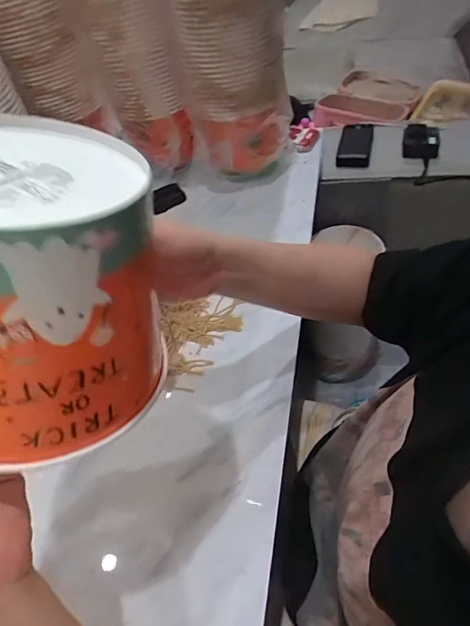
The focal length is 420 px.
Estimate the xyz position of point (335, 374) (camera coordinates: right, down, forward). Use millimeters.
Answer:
(278, 171, 1153)

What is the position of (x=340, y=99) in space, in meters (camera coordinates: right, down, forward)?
(0.305, -0.619, 1.205)

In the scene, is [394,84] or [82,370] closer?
[82,370]

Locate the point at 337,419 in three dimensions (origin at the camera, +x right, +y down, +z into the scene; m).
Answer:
(0.162, 0.168, 0.658)

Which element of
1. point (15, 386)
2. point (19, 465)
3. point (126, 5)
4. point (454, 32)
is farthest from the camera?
point (454, 32)

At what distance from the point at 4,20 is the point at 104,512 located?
75.1cm

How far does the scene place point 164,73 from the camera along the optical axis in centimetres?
68.4

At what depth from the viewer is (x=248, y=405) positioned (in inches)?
19.67

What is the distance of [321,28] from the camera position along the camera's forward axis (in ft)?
6.463

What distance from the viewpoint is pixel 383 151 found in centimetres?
90.4

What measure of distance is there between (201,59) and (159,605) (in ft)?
2.342

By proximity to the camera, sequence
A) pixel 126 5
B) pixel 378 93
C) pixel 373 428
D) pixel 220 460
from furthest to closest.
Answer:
1. pixel 378 93
2. pixel 126 5
3. pixel 220 460
4. pixel 373 428

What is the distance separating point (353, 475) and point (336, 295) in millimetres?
184

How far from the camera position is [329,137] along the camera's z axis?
102.8 cm

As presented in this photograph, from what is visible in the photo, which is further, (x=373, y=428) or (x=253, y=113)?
(x=253, y=113)

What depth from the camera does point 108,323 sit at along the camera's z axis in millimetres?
201

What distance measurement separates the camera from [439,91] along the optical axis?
116.4 cm

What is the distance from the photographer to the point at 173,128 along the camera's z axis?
758 mm

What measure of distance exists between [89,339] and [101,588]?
326 millimetres

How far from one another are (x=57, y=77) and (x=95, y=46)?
4.29 inches

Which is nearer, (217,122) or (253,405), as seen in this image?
(253,405)

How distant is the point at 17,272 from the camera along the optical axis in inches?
6.37

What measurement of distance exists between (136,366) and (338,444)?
32.9 cm
